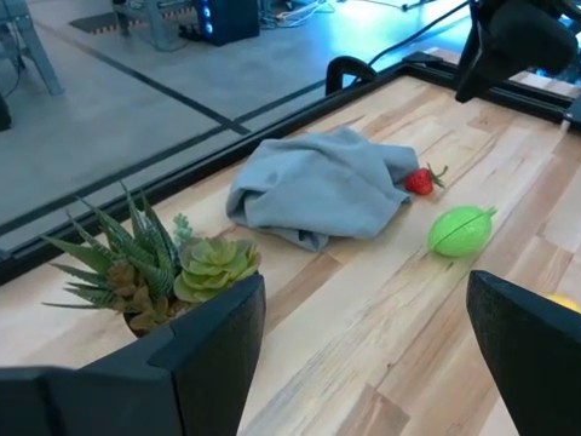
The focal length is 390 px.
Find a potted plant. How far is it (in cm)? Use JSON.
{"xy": [156, 274], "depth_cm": 26.7}
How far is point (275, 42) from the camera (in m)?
3.433
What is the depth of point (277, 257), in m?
0.409
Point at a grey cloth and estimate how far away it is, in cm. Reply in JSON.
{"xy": [317, 191], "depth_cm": 41.2}
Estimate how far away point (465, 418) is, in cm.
29.2
